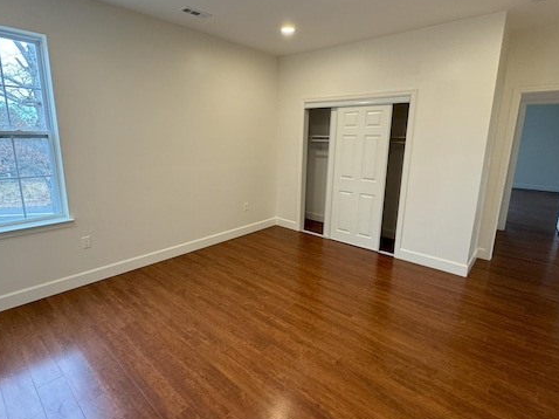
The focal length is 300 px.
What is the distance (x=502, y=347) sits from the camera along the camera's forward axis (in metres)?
2.36

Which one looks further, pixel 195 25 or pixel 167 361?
pixel 195 25

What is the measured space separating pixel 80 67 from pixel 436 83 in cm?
360

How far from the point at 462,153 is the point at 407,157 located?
1.86 feet

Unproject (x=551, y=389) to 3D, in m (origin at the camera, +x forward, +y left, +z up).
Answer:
(2.00, -1.68, -1.11)

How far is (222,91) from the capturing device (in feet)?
12.8

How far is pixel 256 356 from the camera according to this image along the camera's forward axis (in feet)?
7.05

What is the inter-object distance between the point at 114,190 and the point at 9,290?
1220 mm

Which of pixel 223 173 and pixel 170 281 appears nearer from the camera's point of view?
pixel 170 281

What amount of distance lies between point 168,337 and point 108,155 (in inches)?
74.6

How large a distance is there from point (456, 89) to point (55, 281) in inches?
175

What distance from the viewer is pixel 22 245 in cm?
254

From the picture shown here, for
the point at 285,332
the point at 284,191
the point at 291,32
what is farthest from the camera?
the point at 284,191

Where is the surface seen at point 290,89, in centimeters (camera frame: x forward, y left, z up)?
(458, -15, 184)

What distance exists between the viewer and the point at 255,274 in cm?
338

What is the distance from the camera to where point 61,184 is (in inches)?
107

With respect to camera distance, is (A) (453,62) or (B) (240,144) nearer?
(A) (453,62)

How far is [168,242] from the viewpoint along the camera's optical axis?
3687mm

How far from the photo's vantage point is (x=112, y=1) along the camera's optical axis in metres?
2.69

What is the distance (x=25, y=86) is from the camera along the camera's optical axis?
7.98 ft

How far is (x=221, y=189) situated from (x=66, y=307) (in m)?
2.24

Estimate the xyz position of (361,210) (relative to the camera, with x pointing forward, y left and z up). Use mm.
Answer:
(4243, -1125, 0)

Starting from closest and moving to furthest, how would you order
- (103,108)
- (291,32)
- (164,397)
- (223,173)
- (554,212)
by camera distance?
(164,397)
(103,108)
(291,32)
(223,173)
(554,212)
